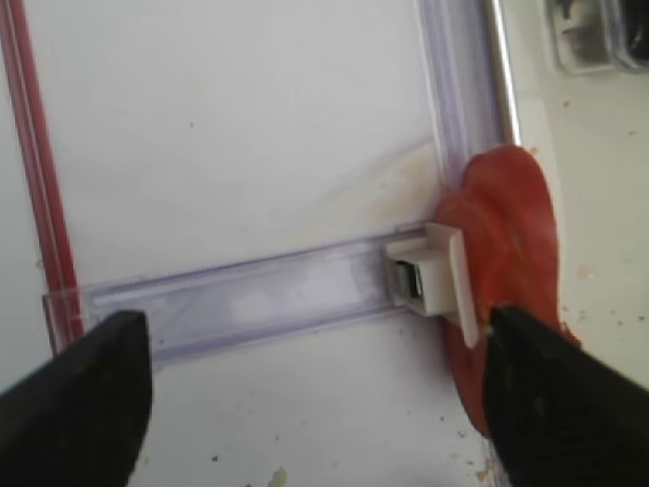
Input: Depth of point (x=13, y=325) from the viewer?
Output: 0.239 m
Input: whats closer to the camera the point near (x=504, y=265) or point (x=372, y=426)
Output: The point near (x=504, y=265)
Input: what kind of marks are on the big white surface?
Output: small specks and faint stains
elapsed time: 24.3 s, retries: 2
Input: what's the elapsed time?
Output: 24.3 s
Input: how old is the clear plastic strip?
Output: can't tell from the photo
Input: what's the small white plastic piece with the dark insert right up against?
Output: a red lobed object
